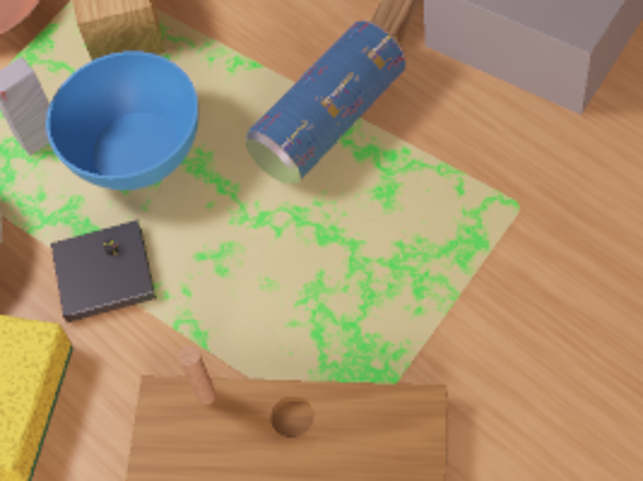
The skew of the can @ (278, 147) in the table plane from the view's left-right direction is 50°.
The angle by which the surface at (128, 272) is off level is 0°.
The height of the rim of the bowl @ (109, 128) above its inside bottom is 2 inches.
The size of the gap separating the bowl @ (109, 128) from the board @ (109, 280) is 1 inch.
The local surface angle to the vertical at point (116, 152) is 90°.
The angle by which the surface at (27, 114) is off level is 90°.
